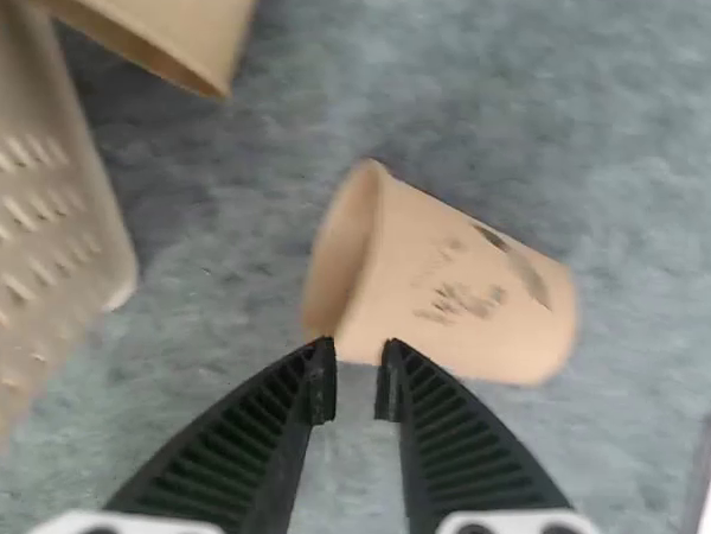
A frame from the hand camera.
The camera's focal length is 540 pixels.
Which is more close to camera, the spot at pixel (615, 325) or the spot at pixel (450, 71)? Answer: The closer one is the spot at pixel (450, 71).
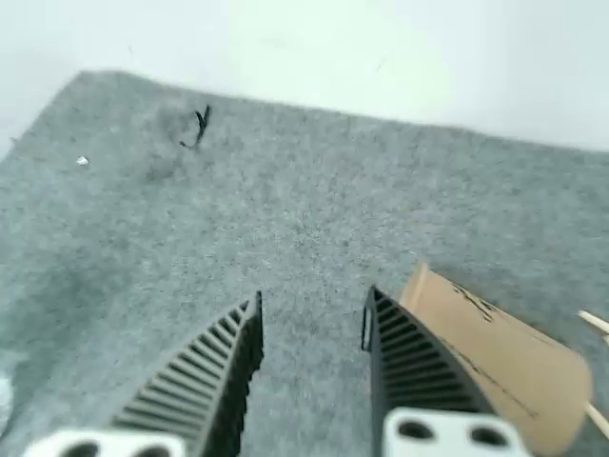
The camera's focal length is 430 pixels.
Which is more close to camera, the spot at pixel (402, 163) or the spot at pixel (187, 89)? Answer: The closer one is the spot at pixel (402, 163).
